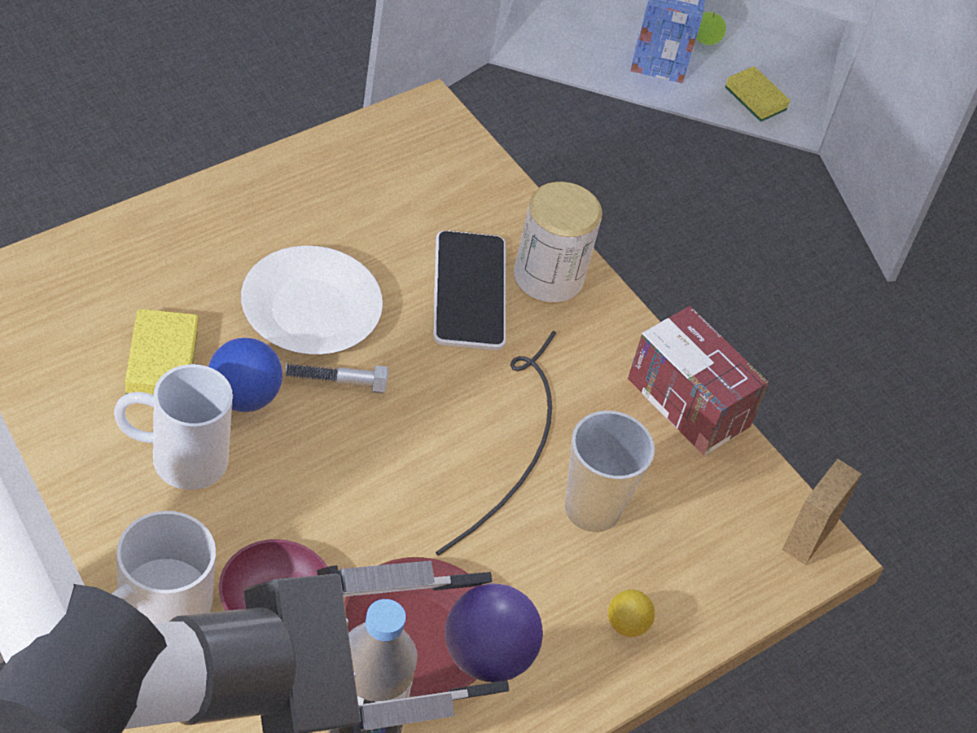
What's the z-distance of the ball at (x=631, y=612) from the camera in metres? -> around 1.74 meters
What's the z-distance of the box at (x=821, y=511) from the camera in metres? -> around 1.79 meters
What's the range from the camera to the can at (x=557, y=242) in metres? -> around 1.93 meters
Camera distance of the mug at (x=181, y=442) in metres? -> around 1.75 meters
